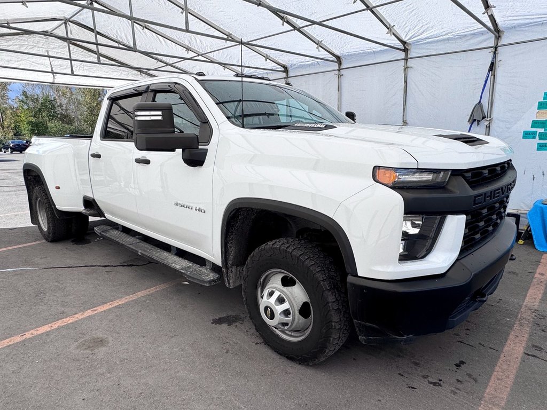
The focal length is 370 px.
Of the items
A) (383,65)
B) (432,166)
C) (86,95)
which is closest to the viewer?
(432,166)

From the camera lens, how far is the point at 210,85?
3.07 m

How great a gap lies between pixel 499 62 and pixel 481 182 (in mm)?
5931

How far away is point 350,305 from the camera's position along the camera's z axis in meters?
2.03

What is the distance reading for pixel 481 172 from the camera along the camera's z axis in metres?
2.14

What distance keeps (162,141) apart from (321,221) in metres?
1.13

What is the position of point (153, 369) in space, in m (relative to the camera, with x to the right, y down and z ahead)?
(-0.78, 1.08, 2.45)

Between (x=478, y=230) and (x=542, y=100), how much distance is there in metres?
5.69

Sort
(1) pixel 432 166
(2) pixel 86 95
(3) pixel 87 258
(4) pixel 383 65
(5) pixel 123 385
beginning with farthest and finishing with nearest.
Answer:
(2) pixel 86 95, (4) pixel 383 65, (3) pixel 87 258, (5) pixel 123 385, (1) pixel 432 166

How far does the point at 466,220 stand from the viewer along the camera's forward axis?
2.01 m

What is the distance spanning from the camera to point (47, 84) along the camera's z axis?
1462 cm

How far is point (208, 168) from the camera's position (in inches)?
106

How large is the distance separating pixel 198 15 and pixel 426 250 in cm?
911

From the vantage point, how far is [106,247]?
5.11 m

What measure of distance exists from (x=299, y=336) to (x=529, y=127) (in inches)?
251

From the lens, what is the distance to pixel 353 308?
2016mm

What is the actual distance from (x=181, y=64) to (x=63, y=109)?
4234 cm

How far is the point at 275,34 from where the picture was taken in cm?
901

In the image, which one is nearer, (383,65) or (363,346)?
(363,346)

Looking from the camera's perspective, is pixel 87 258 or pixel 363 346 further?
pixel 87 258

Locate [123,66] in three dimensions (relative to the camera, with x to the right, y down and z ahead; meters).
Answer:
(-5.04, -4.67, 12.59)

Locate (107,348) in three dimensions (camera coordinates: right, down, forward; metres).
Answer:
(-1.19, 1.03, 2.68)

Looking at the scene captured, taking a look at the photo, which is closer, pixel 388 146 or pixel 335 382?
pixel 388 146
